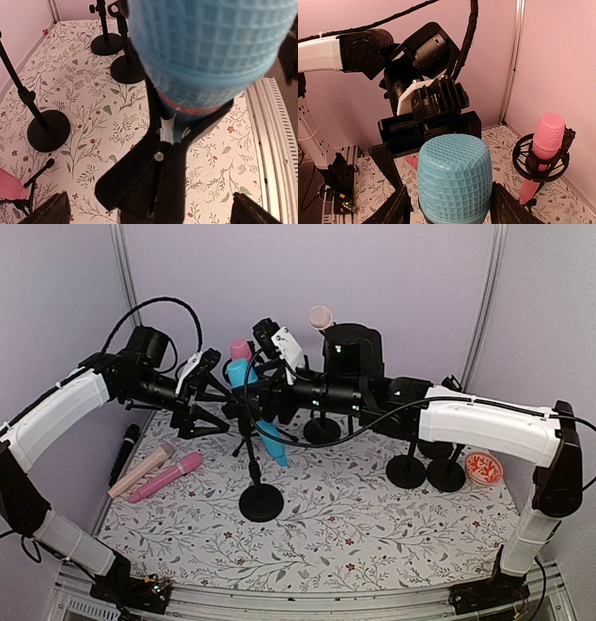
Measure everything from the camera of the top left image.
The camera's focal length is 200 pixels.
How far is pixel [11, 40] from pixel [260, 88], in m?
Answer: 0.81 meters
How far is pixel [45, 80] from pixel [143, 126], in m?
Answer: 0.34 meters
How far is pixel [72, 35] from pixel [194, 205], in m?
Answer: 0.68 meters
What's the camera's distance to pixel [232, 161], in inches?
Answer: 16 inches
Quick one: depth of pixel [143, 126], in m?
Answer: 0.46 meters
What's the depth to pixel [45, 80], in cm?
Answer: 55 centimeters
